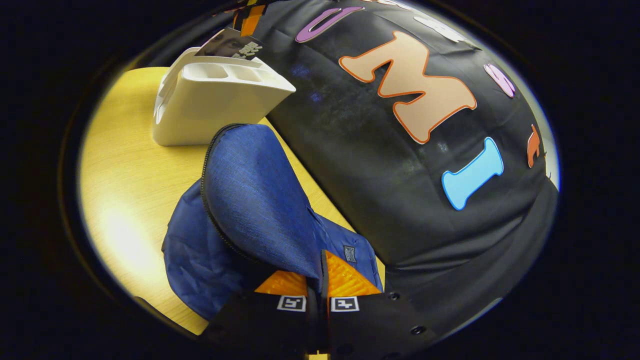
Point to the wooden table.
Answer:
(129, 175)

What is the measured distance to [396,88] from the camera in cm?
32.2

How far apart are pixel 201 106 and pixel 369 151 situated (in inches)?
15.88

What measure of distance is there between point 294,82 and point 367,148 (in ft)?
1.110

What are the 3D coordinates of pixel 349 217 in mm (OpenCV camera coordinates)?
(91, 118, 494)

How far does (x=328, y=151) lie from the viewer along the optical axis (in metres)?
0.460

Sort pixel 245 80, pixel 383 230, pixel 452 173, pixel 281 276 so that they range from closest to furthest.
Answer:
pixel 281 276
pixel 245 80
pixel 452 173
pixel 383 230

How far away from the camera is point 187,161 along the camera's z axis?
179 millimetres

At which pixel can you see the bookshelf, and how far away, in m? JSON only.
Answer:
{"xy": [210, 114], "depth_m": 0.168}

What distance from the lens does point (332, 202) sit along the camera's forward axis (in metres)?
0.498

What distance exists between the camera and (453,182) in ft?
1.184

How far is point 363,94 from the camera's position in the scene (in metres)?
0.368

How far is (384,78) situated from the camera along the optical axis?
0.319 metres

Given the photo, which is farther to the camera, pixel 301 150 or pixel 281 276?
pixel 301 150

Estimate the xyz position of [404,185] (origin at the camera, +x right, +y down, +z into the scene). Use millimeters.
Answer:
(239, 4, 416)

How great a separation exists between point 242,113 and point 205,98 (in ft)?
0.288

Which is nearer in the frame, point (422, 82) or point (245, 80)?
point (245, 80)

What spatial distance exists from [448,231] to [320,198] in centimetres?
46.8

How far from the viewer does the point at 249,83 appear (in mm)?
162
